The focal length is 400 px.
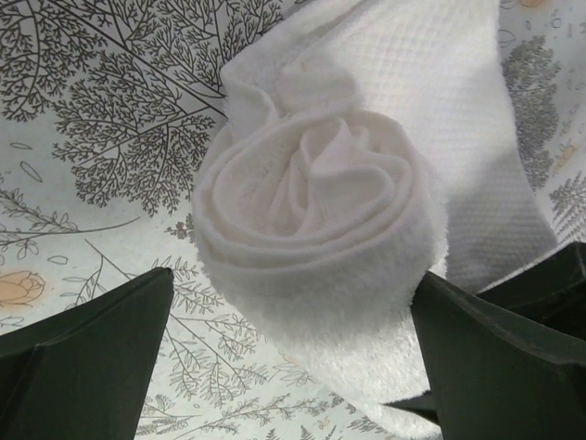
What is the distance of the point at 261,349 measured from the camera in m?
0.25

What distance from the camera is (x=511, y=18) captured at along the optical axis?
0.20 m

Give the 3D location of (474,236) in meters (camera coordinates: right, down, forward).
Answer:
(0.098, 0.009, 0.214)

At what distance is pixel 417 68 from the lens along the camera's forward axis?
0.529 ft

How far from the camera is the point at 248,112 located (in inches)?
5.74

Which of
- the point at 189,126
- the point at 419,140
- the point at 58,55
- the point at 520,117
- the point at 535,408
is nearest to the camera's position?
the point at 535,408

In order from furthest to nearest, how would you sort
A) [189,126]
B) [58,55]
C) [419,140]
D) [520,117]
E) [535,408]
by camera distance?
[520,117]
[419,140]
[189,126]
[58,55]
[535,408]

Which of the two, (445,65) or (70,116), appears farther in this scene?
(445,65)

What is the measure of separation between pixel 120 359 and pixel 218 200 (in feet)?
0.18

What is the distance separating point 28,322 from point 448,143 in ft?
0.66

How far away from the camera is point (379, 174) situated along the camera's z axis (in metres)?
0.12

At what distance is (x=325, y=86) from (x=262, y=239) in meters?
0.06

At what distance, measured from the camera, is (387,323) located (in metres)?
0.14

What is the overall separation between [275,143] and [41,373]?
9.2 centimetres

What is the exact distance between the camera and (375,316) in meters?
0.14

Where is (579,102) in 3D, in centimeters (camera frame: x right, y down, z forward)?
(19.0, -7.8, 26.1)

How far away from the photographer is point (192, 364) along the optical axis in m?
0.23

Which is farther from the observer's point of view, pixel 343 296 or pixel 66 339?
pixel 343 296

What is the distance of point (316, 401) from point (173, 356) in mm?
143

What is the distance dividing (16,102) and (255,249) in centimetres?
9.0

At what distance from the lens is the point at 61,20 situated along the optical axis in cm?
12.2

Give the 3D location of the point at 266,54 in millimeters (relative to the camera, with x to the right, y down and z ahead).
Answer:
(-10, -61, 148)
